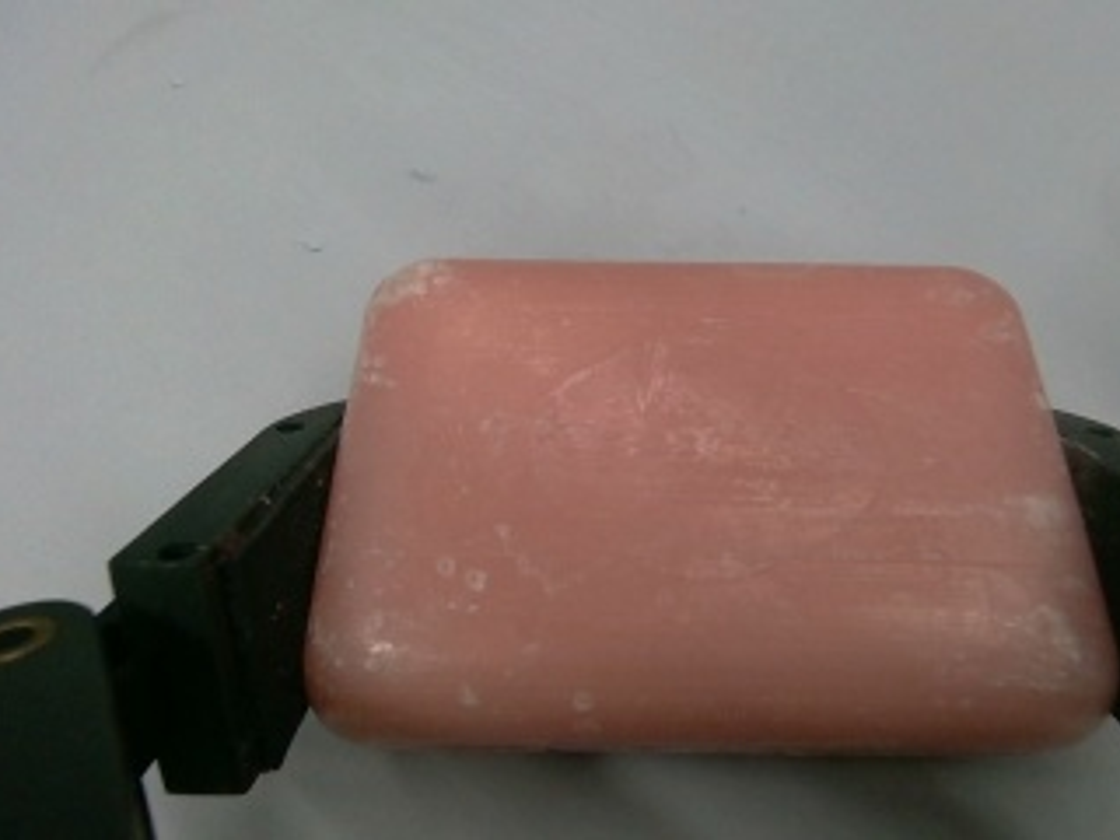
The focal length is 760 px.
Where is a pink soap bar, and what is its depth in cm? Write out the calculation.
Pixel: (705, 526)
Edge pixels: (335, 503), (1077, 513)
Span in the image = sqrt((1077 - 335)^2 + (513 - 503)^2) = 742 px
Real span ≈ 7.0 cm
Distance = focal length * real span / span in the image = 760 * 7.0 / 742 = 7.2 cm
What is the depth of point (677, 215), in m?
0.13
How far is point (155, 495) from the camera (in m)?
0.10
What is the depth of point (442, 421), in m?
0.07
